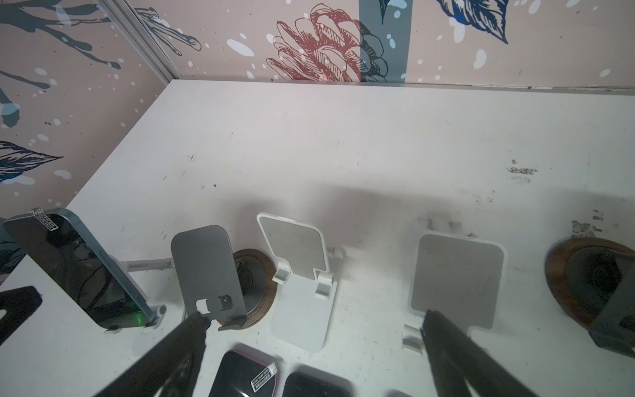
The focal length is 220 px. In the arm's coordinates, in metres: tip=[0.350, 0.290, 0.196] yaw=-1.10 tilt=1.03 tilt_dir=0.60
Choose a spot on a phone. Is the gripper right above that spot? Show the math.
Phone: pixel (56, 239)
Spot straight below the gripper: (348, 333)
Gap right in the picture ≈ -0.246 m
Gap up in the picture ≈ 0.068 m
Picture right, in the arm's axes = (cos(yaw), sin(yaw)) = (cos(-1.10), sin(-1.10)) = (0.454, -0.891)
Picture up, in the arm's axes = (-sin(yaw), cos(yaw)) = (0.891, 0.454)
Move = gap right · picture right + gap up · picture up = -0.246 · (0.454, -0.891) + 0.068 · (0.891, 0.454) = (-0.051, 0.250) m
New position = tip + move = (0.350, 0.290) + (-0.051, 0.250) = (0.299, 0.540) m
Length of the move = √((-0.051)² + 0.250²) = 0.255 m
Lined up (within 0.02 m)? 0.255 ≥ 0.02, so no
